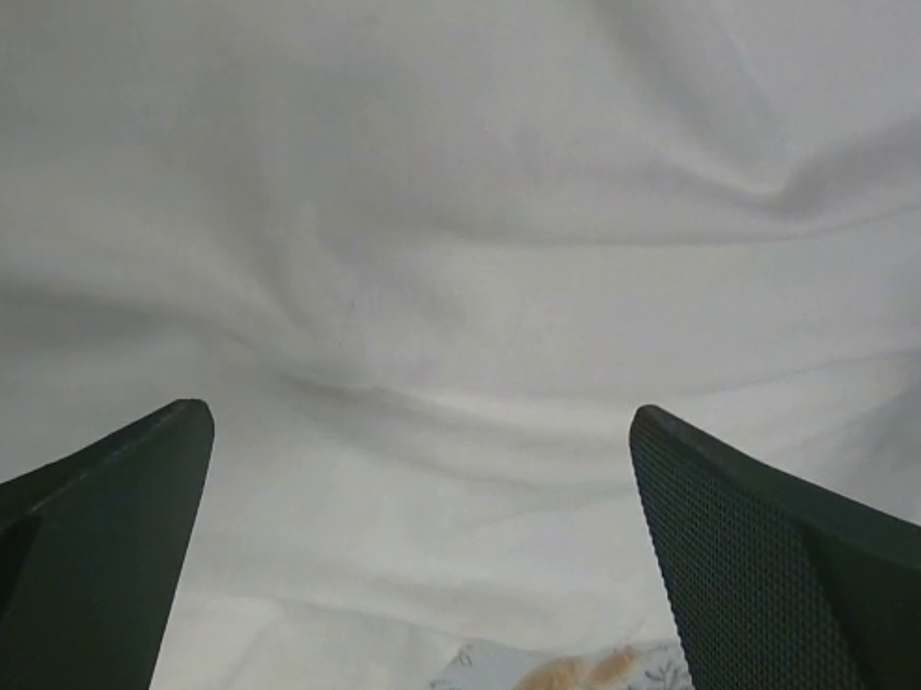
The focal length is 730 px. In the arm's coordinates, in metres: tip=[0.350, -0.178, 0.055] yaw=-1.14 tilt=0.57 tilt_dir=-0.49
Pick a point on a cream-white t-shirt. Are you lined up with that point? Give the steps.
Cream-white t-shirt: pixel (455, 213)
Spot straight below the gripper: (338, 324)
Error right in the image ≈ 0.031 m
Error up in the image ≈ 0.024 m
Image right, in the arm's axes = (cos(yaw), sin(yaw)) = (cos(-1.14), sin(-1.14)) = (0.418, -0.909)
Image up, in the arm's axes = (-sin(yaw), cos(yaw)) = (0.909, 0.418)
Move = error right · image right + error up · image up = 0.031 · (0.418, -0.909) + 0.024 · (0.909, 0.418) = (0.035, -0.018) m
Goal = tip + move = (0.350, -0.178) + (0.035, -0.018) = (0.385, -0.196) m
Length of the move = √(0.035² + (-0.018)²) = 0.039 m
Lined up (within 0.02 m)? 0.039 ≥ 0.02, so no
